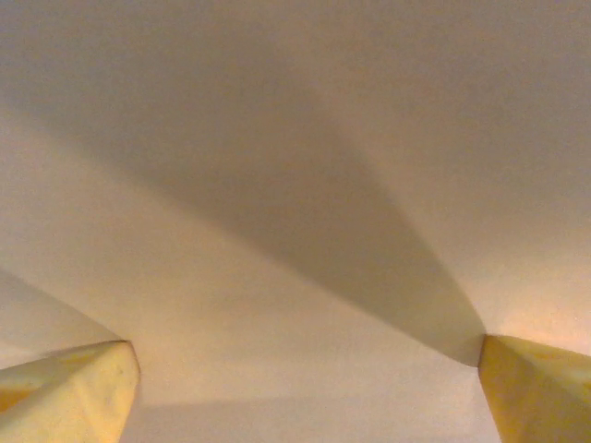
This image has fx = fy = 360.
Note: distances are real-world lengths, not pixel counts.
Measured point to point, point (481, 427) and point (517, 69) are 0.095 m apart.
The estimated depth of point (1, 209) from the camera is 0.076 m.
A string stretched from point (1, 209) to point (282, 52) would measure 0.067 m.
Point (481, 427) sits 0.102 m from the camera.
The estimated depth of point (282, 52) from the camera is 0.064 m.
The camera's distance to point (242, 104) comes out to 0.068 m.
